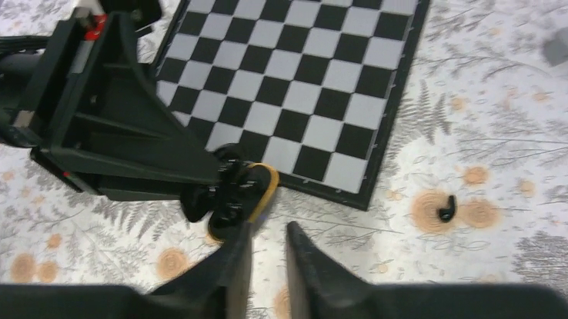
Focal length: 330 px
(1) Could you estimate how far the board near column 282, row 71 is from the camera in inches?
Solution: about 15.3in
(2) I'm aiming for the board: left or right from here?
Solution: right
